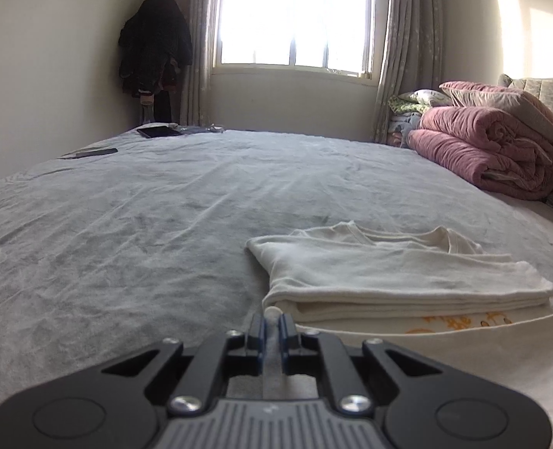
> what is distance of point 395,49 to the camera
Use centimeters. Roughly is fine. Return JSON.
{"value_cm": 195}
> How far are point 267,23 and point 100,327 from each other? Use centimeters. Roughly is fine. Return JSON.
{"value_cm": 282}
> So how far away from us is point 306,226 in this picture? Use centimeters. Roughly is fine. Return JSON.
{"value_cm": 38}
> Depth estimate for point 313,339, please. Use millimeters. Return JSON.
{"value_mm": 99}
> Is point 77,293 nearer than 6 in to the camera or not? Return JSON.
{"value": false}
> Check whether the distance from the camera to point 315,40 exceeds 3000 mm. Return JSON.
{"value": false}
